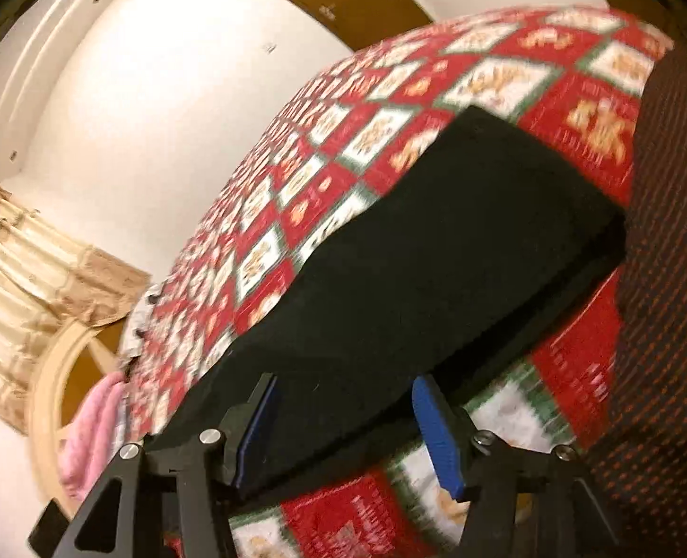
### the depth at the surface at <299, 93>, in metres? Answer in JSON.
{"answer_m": 1.133}

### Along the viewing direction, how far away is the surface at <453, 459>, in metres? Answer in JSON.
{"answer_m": 0.063}

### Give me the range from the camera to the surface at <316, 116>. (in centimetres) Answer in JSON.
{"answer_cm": 54.4}

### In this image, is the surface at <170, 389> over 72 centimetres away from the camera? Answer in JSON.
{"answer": false}

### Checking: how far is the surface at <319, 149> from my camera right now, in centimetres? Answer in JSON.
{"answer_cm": 40.3}

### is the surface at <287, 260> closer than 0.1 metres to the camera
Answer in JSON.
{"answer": false}

